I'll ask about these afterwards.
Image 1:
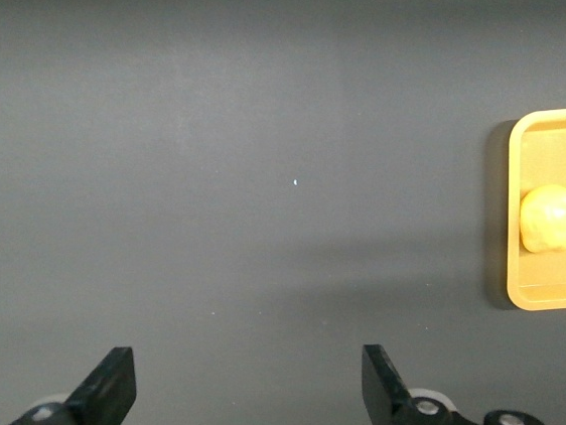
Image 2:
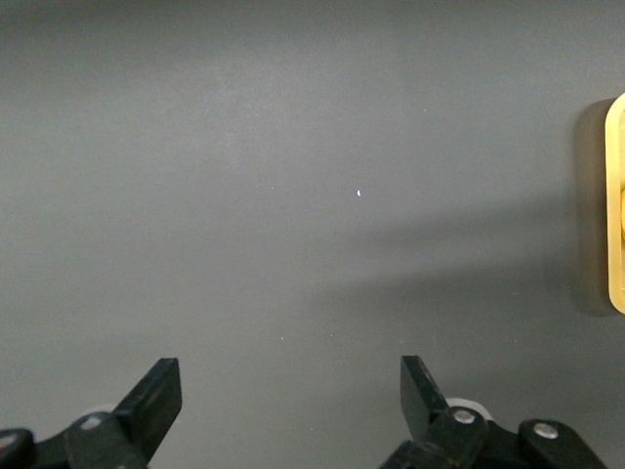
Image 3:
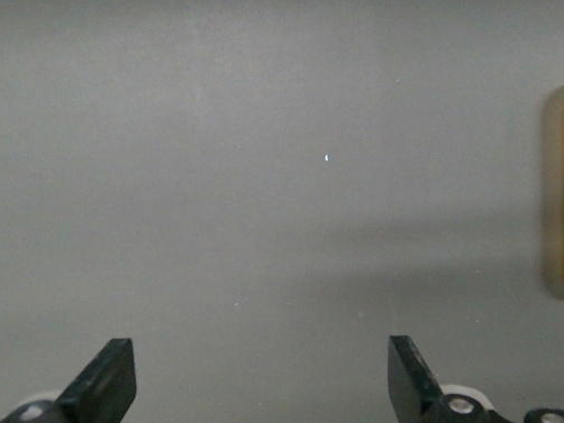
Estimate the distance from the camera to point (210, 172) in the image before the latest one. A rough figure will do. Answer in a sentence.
In camera coordinates, point (210, 172) in the image before the latest one has a depth of 472 millimeters.
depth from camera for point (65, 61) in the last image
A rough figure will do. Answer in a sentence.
Point (65, 61) in the last image lies at roughly 523 millimeters from the camera.
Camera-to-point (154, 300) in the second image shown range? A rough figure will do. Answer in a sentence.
Relative to the camera, point (154, 300) in the second image shown sits at a depth of 512 millimeters.
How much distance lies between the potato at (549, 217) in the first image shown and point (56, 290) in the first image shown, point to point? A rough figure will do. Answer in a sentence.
A string stretched from the potato at (549, 217) in the first image shown to point (56, 290) in the first image shown would measure 669 millimeters.
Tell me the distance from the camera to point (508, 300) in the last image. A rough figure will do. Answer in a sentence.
From where the picture was taken, point (508, 300) in the last image is about 543 millimeters away.
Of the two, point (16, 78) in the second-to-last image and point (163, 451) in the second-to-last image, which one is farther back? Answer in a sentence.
Between point (16, 78) in the second-to-last image and point (163, 451) in the second-to-last image, the one lying at greater depth is point (163, 451) in the second-to-last image.
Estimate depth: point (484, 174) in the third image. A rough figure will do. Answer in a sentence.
Relative to the camera, point (484, 174) in the third image sits at a depth of 516 millimeters.
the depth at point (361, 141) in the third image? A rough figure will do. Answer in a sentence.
From where the picture was taken, point (361, 141) in the third image is about 518 millimeters away.
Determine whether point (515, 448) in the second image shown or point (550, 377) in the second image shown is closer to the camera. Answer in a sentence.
Of the two, point (515, 448) in the second image shown and point (550, 377) in the second image shown, the one nearest the camera is point (515, 448) in the second image shown.
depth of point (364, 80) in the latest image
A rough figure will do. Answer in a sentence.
The range from the camera to point (364, 80) in the latest image is 505 millimeters.
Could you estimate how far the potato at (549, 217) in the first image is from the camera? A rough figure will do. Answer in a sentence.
The potato at (549, 217) in the first image is at a depth of 493 millimeters.
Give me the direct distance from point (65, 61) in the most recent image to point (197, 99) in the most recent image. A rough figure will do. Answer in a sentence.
From point (65, 61) in the most recent image to point (197, 99) in the most recent image it is 166 millimeters.
